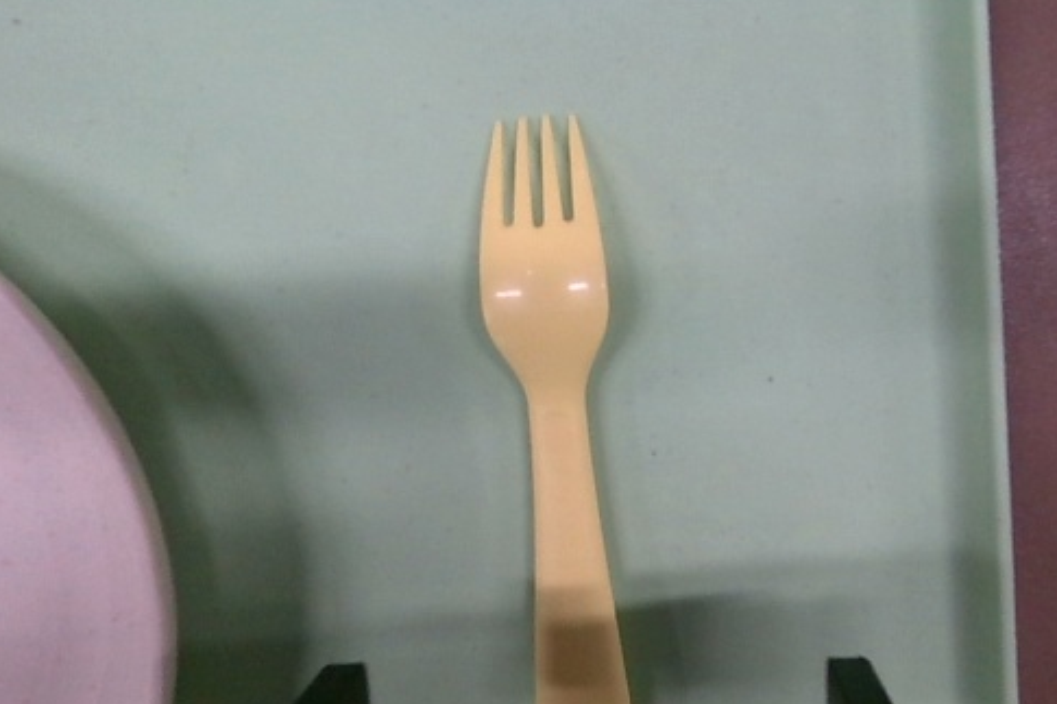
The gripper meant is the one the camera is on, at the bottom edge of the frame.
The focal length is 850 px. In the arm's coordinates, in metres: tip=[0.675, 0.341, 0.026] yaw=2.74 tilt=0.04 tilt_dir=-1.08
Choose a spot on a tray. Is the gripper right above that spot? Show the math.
Tray: pixel (240, 62)
Going straight down, the gripper lands at: (604, 656)
Offset right in the picture ≈ -0.072 m
Offset up in the picture ≈ 0.123 m
Picture right, in the arm's axes = (cos(yaw), sin(yaw)) = (cos(2.74), sin(2.74)) = (-0.920, 0.391)
Picture up, in the arm's axes = (-sin(yaw), cos(yaw)) = (-0.391, -0.920)
Move = offset right × picture right + offset up × picture up = -0.072 × (-0.920, 0.391) + 0.123 × (-0.391, -0.920) = (0.018, -0.141) m
Goal = tip + move = (0.675, 0.341) + (0.018, -0.141) = (0.693, 0.200) m
Distance to move = √(0.018² + (-0.141)²) = 0.142 m
Lined up (within 0.02 m)? 0.142 ≥ 0.02, so no
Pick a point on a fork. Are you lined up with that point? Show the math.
Fork: pixel (545, 297)
Going straight down, the gripper lands at: (604, 656)
Offset right in the picture ≈ -0.010 m
Offset up in the picture ≈ 0.075 m
Picture right, in the arm's axes = (cos(yaw), sin(yaw)) = (cos(2.74), sin(2.74)) = (-0.920, 0.391)
Picture up, in the arm's axes = (-sin(yaw), cos(yaw)) = (-0.391, -0.920)
Move = offset right × picture right + offset up × picture up = -0.010 × (-0.920, 0.391) + 0.075 × (-0.391, -0.920) = (-0.020, -0.073) m
Goal = tip + move = (0.675, 0.341) + (-0.020, -0.073) = (0.655, 0.268) m
Distance to move = √((-0.020)² + (-0.073)²) = 0.076 m
Lined up (within 0.02 m)? 0.076 ≥ 0.02, so no
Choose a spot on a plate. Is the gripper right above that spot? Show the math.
Plate: pixel (62, 587)
Going straight down, the gripper lands at: (604, 656)
Offset right in the picture ≈ -0.115 m
Offset up in the picture ≈ 0.014 m
Picture right, in the arm's axes = (cos(yaw), sin(yaw)) = (cos(2.74), sin(2.74)) = (-0.920, 0.391)
Picture up, in the arm's axes = (-sin(yaw), cos(yaw)) = (-0.391, -0.920)
Move = offset right × picture right + offset up × picture up = -0.115 × (-0.920, 0.391) + 0.014 × (-0.391, -0.920) = (0.100, -0.058) m
Goal = tip + move = (0.675, 0.341) + (0.100, -0.058) = (0.775, 0.283) m
Distance to move = √(0.100² + (-0.058)²) = 0.116 m
Lined up (within 0.02 m)? 0.116 ≥ 0.02, so no
